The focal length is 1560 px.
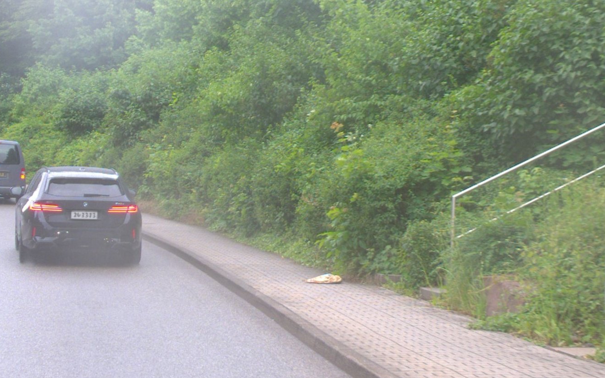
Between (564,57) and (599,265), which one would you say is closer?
(599,265)

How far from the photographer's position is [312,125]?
27758 millimetres

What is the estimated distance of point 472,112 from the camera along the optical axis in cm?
2207

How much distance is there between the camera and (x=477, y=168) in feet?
66.9

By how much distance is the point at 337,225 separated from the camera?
76.0 ft

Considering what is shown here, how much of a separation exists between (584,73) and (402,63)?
6.15 meters

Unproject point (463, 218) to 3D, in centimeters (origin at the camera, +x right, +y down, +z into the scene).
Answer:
(173, 32, 1685)

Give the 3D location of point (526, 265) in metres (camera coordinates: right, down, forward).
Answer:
(2.30, 0.78, 16.08)

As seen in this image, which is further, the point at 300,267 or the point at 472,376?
the point at 300,267

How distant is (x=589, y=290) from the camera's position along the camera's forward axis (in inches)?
555

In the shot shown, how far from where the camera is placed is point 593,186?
16.4 m

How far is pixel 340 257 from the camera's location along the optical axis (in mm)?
23414

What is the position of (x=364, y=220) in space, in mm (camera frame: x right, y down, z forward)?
(851, 418, 21332)

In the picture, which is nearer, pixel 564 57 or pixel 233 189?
pixel 564 57

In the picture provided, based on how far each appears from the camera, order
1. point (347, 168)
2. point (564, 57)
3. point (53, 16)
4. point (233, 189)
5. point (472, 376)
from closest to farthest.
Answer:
1. point (472, 376)
2. point (564, 57)
3. point (347, 168)
4. point (233, 189)
5. point (53, 16)

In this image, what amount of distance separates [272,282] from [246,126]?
1391 centimetres

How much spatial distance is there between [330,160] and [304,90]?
10.1 ft

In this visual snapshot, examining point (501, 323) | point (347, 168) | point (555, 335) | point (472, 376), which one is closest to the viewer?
point (472, 376)

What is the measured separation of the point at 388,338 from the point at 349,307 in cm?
286

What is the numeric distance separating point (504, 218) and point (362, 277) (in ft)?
14.4

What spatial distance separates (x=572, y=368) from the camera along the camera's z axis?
11.7 metres

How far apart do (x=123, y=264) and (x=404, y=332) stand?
32.4ft

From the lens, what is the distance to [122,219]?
23.4 metres
